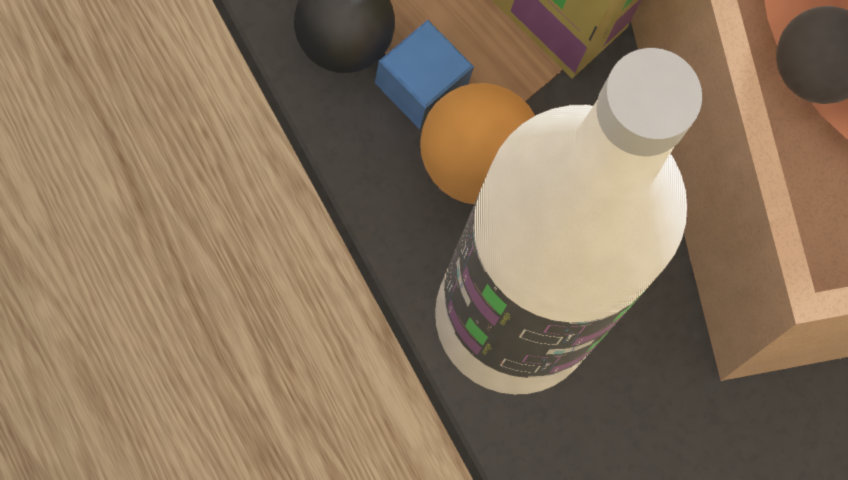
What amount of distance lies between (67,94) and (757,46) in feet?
3.509

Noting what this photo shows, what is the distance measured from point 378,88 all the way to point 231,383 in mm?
923

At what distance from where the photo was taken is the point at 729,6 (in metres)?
0.752

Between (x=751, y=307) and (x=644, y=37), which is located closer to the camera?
(x=751, y=307)

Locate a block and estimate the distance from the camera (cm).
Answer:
[422, 72], 82.5 cm

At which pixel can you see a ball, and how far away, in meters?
(469, 136), 0.794 meters

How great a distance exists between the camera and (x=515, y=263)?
0.644m

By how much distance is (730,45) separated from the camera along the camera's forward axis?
0.747 m

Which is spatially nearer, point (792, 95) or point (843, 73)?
point (843, 73)

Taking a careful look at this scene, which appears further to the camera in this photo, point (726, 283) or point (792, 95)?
point (792, 95)

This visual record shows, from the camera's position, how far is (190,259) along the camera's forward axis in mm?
1768

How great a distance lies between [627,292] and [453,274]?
4.93 inches

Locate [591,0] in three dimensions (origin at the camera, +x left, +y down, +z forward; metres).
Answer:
(-0.075, -0.107, 0.787)

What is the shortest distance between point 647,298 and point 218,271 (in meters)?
0.978

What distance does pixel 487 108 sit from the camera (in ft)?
2.617

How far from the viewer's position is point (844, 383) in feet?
2.753

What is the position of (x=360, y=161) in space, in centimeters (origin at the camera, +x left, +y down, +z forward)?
(3.1, -3.8, 84.6)

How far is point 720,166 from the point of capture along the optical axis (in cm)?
77.7

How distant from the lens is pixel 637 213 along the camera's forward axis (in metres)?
0.610
